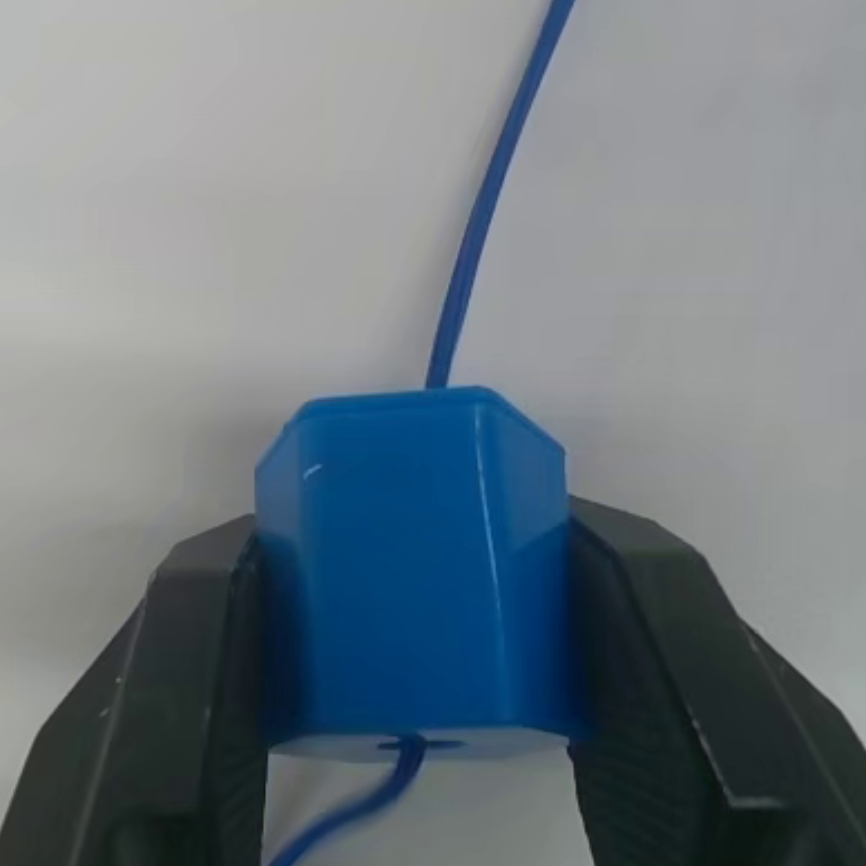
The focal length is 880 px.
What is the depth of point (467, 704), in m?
0.071
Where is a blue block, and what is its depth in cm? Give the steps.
Location: (411, 510)
Edges: (408, 393), (423, 732)
Span in the image = sqrt((423 - 408)^2 + (732 - 393)^2) = 339 px
True span: about 2.9 cm
Distance from the camera = focal length * true span / span in the image = 880 * 2.9 / 339 = 7.5 cm
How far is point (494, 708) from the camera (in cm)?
7.1
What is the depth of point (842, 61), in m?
0.103
